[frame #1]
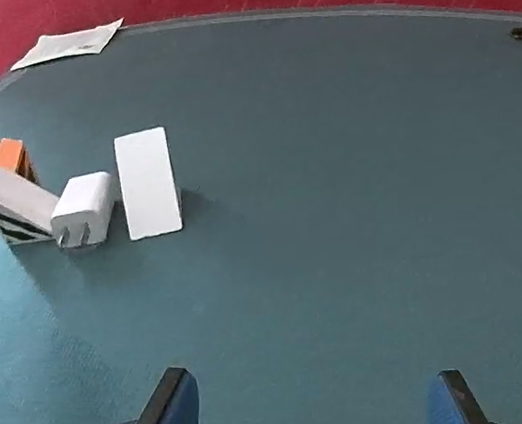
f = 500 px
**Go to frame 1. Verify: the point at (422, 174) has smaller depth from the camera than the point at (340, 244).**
no

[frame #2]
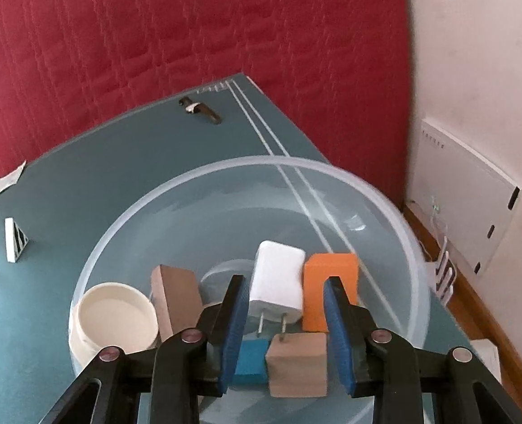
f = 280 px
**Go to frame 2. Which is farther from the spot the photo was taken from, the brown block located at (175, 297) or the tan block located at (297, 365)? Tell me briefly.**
I think the brown block.

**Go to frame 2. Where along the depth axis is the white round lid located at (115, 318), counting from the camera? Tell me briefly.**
Estimated at 13.8 centimetres.

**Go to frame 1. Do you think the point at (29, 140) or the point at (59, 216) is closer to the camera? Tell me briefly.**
That would be the point at (59, 216).

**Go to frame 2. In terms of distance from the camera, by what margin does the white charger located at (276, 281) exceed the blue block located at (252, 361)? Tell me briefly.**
2.5 centimetres, approximately.

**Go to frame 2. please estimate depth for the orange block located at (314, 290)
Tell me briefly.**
Roughly 14.7 centimetres.

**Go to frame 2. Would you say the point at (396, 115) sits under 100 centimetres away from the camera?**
yes

